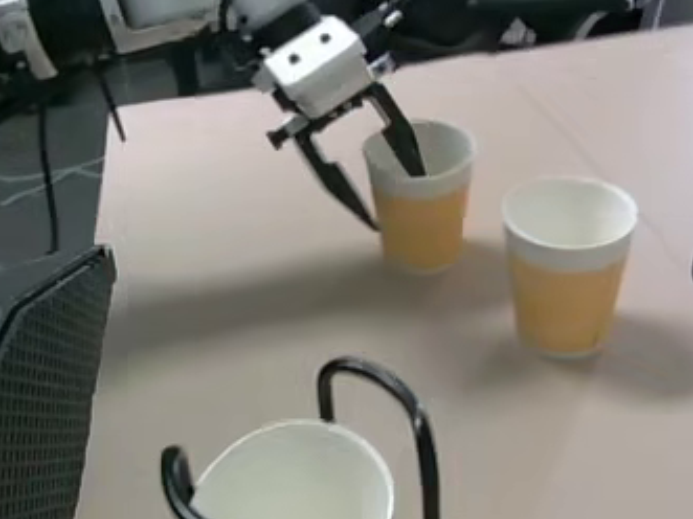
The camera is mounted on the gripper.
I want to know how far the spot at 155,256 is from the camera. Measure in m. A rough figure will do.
0.57 m.
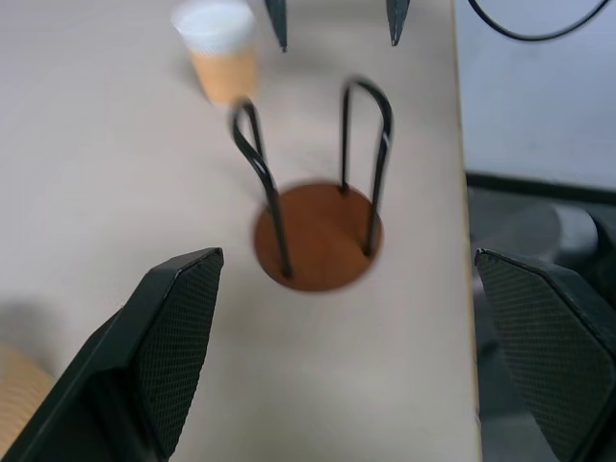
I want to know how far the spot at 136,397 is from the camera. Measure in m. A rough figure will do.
0.06 m.
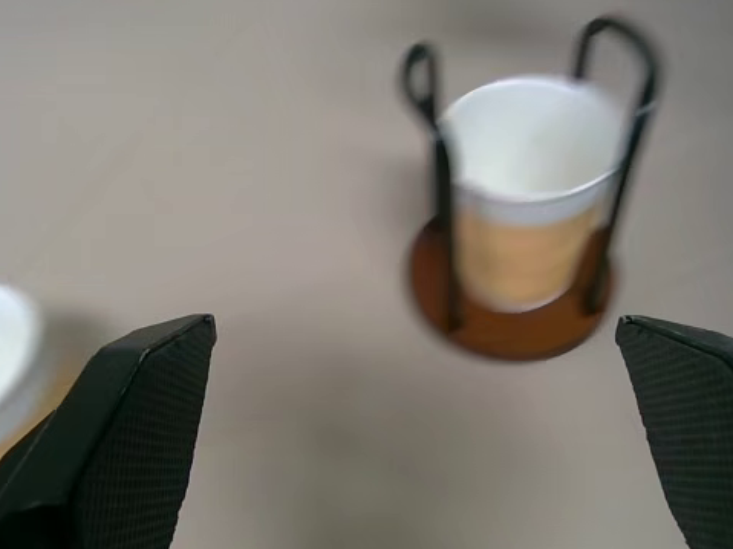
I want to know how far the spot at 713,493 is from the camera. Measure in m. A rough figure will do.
0.08 m.
